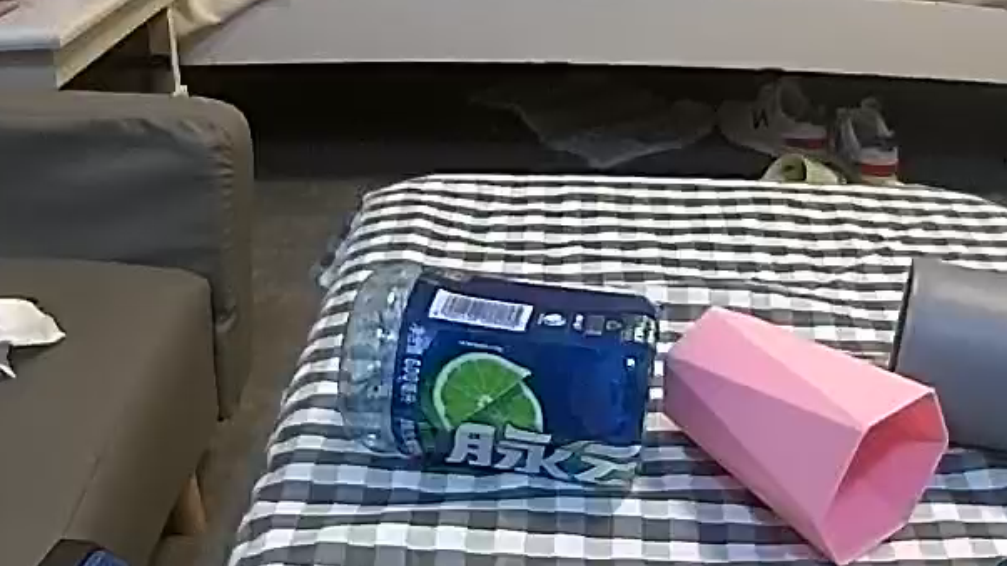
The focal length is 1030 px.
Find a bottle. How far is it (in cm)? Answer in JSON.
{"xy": [450, 371], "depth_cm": 35.3}
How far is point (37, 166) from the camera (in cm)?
92.3
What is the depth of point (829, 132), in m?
1.892
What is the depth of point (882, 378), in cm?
33.9
